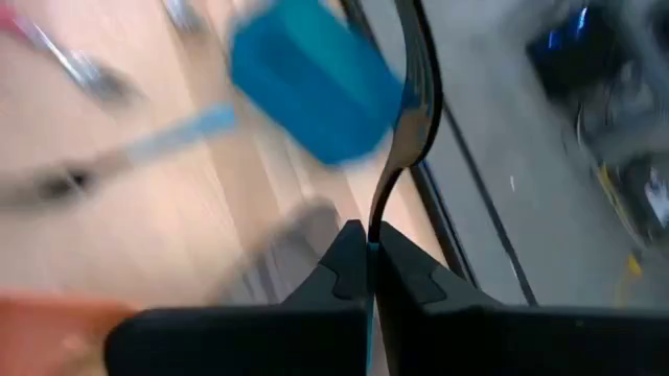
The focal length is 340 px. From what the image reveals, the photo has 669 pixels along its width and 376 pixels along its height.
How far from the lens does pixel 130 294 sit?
0.27m

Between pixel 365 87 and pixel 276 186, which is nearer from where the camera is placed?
pixel 276 186

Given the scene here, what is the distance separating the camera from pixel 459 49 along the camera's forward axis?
206.0cm

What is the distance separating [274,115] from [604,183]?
2979 mm

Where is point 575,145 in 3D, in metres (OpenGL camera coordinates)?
(1.754, 0.299, -2.435)

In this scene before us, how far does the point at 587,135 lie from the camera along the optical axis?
2573 millimetres

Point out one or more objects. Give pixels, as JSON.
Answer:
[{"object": "thin dark utensil", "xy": [406, 115]}]

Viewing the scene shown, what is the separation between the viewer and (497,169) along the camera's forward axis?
1.93 meters

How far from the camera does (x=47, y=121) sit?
279 millimetres

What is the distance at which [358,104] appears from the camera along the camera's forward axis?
44.2 cm

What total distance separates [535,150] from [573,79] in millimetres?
558

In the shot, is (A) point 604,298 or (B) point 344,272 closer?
(B) point 344,272

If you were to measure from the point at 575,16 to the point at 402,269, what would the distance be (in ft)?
9.14

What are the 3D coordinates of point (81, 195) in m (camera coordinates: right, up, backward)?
(-0.207, -0.007, -0.276)

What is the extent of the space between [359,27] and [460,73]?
174.8 centimetres

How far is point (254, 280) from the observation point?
0.32 metres

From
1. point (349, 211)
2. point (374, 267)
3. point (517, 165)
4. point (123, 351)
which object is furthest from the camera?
point (517, 165)

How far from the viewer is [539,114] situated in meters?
2.30
